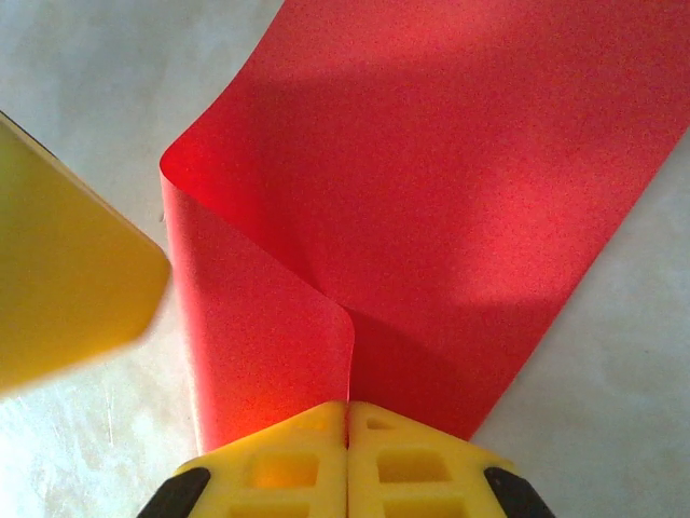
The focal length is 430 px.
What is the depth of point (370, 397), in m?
0.09
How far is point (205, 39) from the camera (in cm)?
12.1
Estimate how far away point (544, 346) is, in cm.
8.6
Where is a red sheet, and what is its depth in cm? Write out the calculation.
Pixel: (417, 166)
Opposite edges: (169, 223), (619, 223)
Apparent size = 619 - 169 = 450 px
Physical size ~ 10.7 cm
Distance from the camera = focal length * physical size / apparent size = 430 * 10.7 / 450 = 10.2 cm
